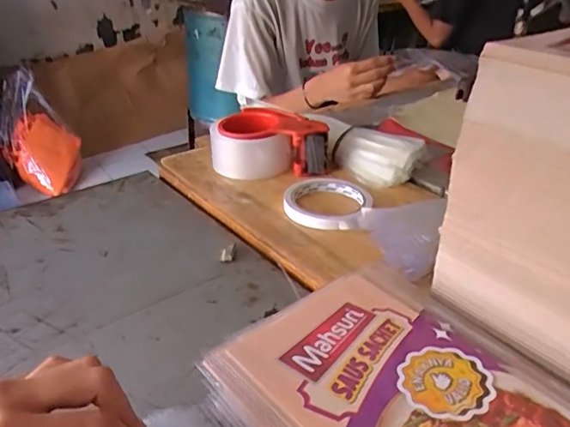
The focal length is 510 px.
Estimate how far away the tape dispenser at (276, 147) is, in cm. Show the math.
Endpoints: (210, 143), (328, 143)
True size ≈ 14.7 cm
Size in the image = 328 - 210 = 118 px
Depth = focal length * true size / size in the image = 510 * 14.7 / 118 = 63.5 cm
